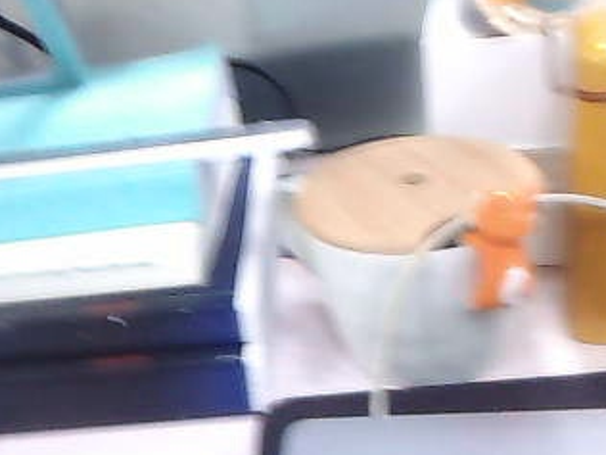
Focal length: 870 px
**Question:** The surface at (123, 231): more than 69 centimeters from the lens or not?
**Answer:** No.

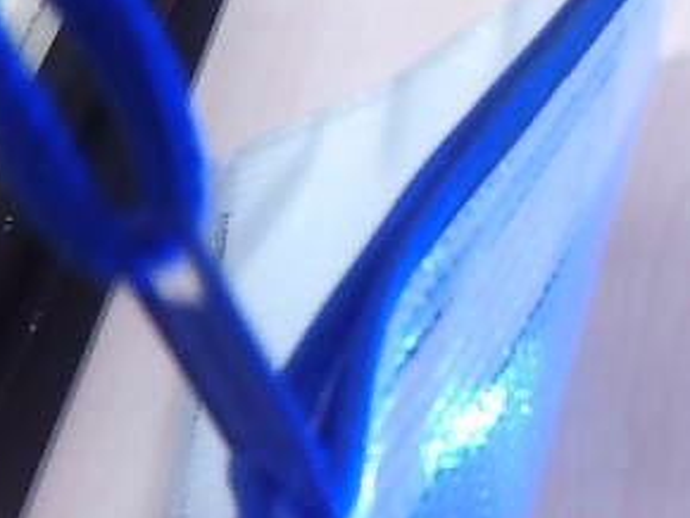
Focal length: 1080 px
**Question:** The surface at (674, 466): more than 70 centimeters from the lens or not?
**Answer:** No.

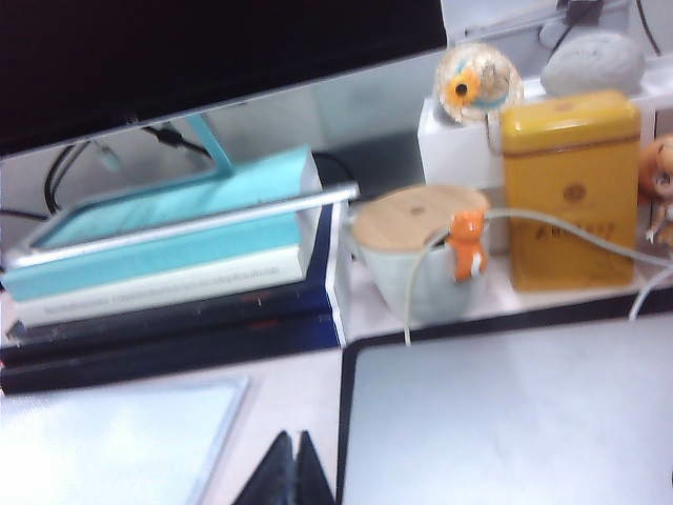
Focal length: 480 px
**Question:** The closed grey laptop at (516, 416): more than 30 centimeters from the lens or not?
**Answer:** No.

